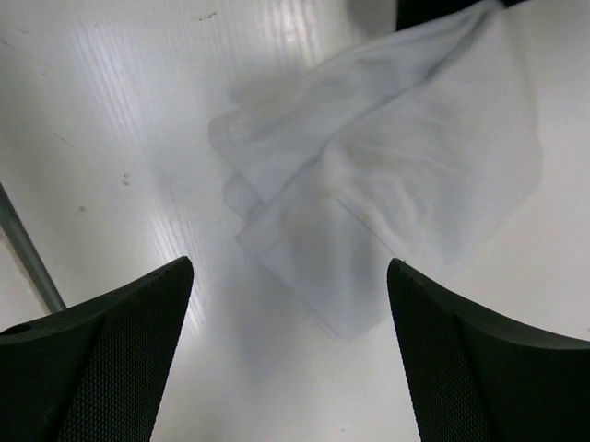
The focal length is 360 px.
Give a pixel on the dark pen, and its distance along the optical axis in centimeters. I don't see a dark pen.
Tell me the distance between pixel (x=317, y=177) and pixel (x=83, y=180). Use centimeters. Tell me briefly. Approximately 16.4 centimeters.
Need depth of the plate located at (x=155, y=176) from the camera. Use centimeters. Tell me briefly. I can't tell, because I don't see any plate.
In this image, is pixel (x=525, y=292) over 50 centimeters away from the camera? No
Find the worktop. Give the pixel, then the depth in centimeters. (x=111, y=120), 23.6 centimeters
